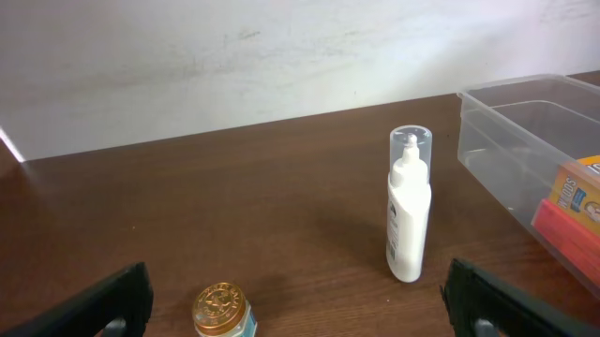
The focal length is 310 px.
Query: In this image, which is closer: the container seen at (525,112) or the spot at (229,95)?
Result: the container seen at (525,112)
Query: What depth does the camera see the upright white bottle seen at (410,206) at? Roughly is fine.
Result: 9 inches
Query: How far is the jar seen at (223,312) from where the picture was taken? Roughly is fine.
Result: 9 inches
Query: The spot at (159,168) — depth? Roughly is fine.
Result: 21 inches
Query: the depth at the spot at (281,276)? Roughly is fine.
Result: 12 inches
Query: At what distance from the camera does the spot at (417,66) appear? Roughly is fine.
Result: 23 inches
